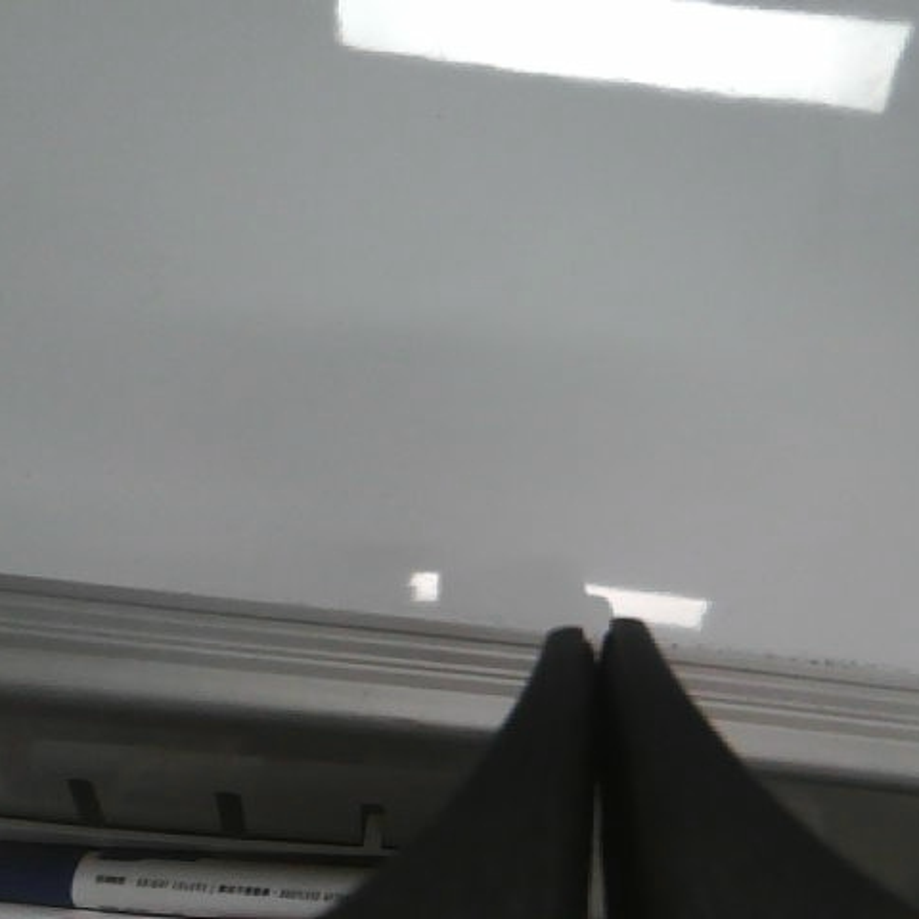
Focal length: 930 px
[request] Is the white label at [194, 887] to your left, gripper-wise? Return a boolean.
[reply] true
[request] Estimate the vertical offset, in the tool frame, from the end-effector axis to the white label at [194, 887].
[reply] 14 cm down
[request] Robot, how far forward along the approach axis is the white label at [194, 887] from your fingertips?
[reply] about 11 cm
